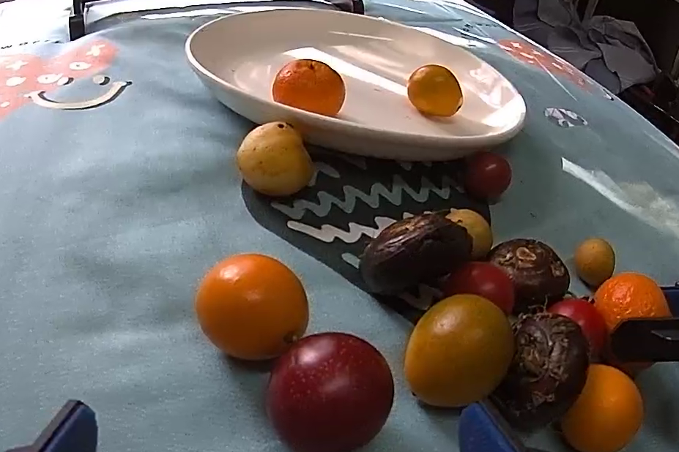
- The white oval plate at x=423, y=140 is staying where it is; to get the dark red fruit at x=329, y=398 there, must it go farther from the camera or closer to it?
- farther
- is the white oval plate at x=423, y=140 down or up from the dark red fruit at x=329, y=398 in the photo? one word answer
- up
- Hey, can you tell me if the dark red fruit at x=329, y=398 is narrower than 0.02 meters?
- no
